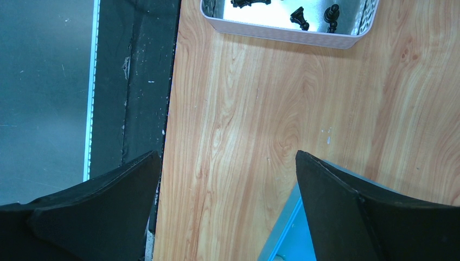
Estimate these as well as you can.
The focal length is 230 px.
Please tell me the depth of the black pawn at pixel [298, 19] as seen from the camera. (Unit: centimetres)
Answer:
26.3 centimetres
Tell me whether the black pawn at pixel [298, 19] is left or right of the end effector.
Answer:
right
